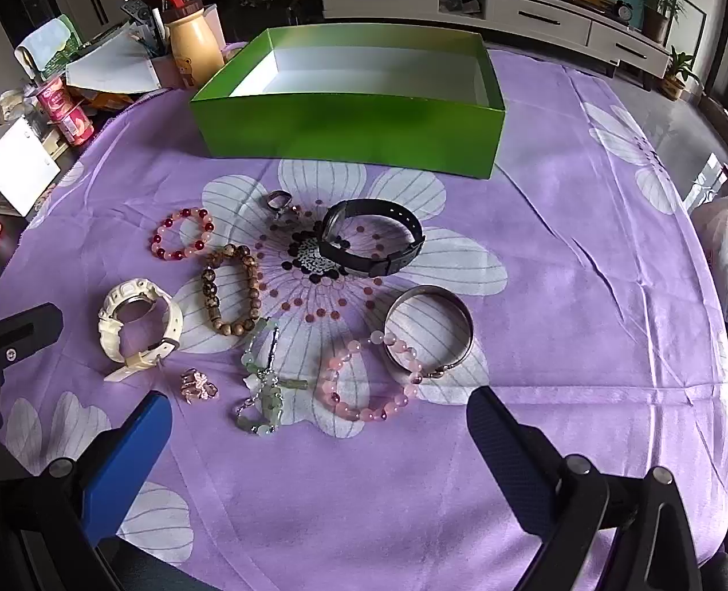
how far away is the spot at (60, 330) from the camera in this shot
4.5 inches
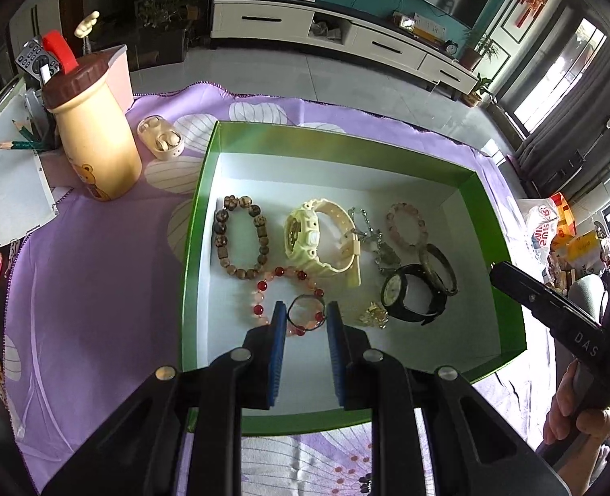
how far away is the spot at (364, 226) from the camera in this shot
9.5 inches
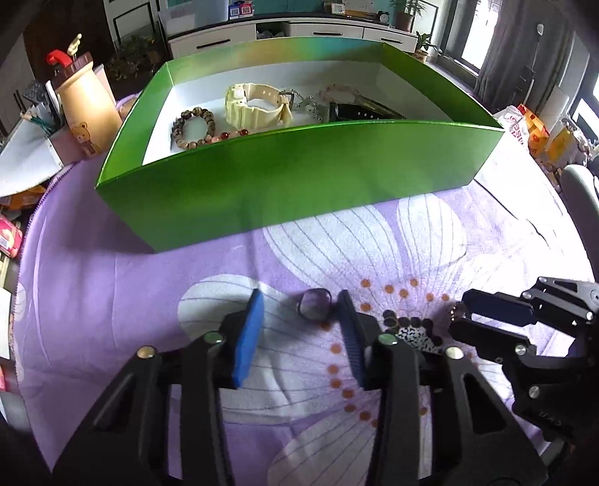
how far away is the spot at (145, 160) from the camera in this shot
5.3 inches
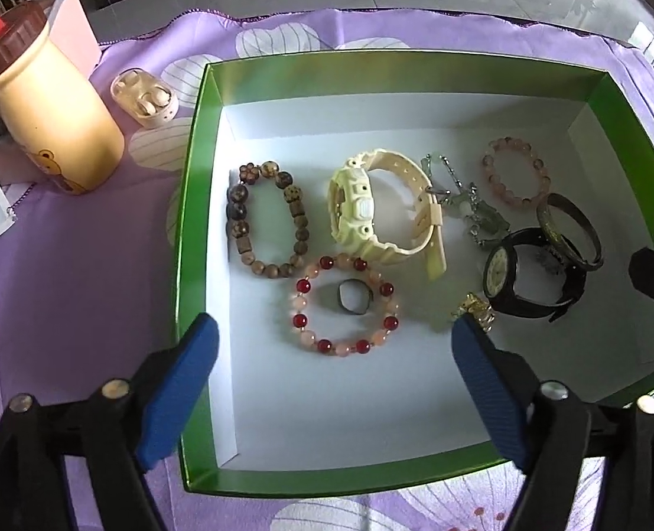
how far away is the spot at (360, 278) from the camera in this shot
8.0 inches
